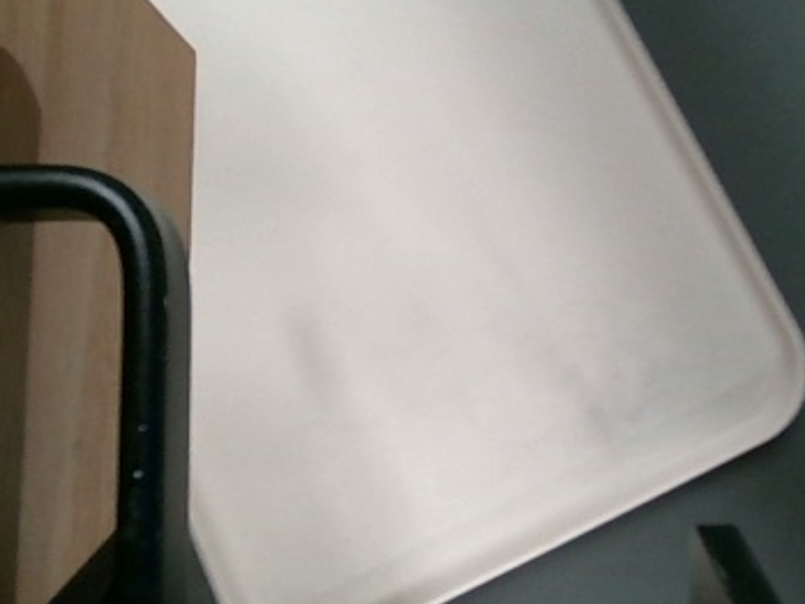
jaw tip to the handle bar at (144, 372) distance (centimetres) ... 6
